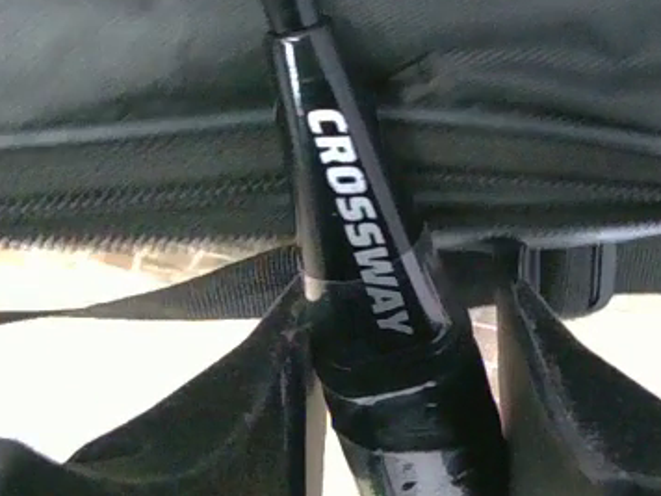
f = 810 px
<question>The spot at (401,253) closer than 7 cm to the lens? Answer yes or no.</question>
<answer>no</answer>
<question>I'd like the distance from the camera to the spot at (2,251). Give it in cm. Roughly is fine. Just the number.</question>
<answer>14</answer>
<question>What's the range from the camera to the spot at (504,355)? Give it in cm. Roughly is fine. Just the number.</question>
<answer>14</answer>
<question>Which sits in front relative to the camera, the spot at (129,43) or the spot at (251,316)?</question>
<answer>spot at (129,43)</answer>
